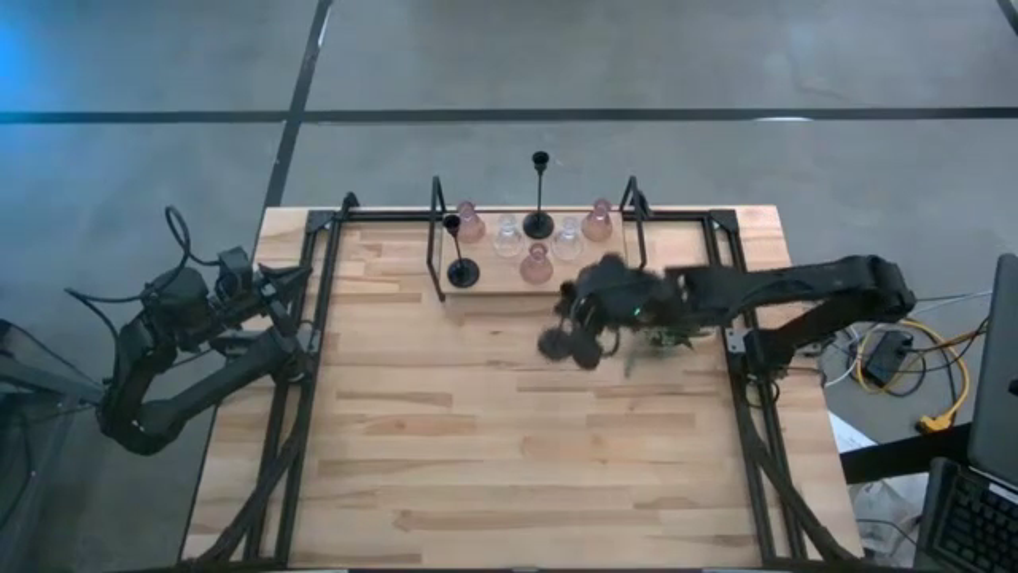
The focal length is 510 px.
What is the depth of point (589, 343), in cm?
73.0
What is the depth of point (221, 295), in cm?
75.6
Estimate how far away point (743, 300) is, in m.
0.649
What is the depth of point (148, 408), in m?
0.863
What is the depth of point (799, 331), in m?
0.825
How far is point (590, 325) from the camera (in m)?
0.762
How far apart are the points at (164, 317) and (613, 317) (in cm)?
62.3
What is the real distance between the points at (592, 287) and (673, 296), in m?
0.110
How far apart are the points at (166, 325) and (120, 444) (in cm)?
27.7
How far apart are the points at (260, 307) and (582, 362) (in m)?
0.499
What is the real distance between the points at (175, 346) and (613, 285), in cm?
60.6
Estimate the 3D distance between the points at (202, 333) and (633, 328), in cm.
62.8
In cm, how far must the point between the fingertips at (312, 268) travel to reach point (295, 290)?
4.7
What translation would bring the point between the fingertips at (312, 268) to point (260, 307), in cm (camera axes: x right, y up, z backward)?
-5.6, -6.4, 6.5
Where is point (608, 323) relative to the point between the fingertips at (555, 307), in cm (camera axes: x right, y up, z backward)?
7.0, -2.0, 8.5
